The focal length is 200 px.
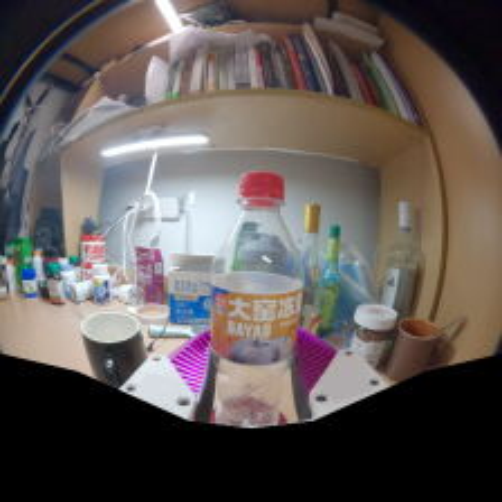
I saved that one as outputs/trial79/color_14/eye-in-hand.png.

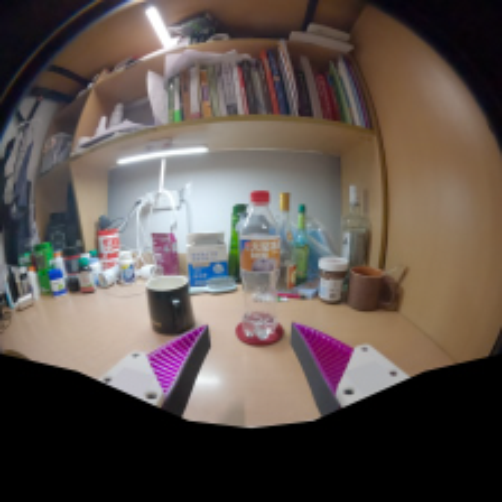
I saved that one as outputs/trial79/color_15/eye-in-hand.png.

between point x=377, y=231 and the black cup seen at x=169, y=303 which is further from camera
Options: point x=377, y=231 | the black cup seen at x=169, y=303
point x=377, y=231

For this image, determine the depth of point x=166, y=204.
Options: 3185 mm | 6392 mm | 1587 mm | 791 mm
791 mm

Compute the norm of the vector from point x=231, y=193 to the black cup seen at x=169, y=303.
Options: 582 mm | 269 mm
582 mm

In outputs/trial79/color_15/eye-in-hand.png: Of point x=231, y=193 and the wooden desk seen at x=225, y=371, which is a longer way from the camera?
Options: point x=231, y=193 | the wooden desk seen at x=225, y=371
point x=231, y=193

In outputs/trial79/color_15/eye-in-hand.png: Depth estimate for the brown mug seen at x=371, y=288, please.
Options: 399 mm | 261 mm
399 mm

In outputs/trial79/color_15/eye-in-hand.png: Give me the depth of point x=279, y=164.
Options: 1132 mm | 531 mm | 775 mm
775 mm

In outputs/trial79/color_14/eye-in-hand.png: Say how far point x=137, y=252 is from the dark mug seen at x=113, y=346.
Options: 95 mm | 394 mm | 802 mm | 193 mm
394 mm

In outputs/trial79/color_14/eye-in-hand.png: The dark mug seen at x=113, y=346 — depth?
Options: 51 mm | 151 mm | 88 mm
151 mm

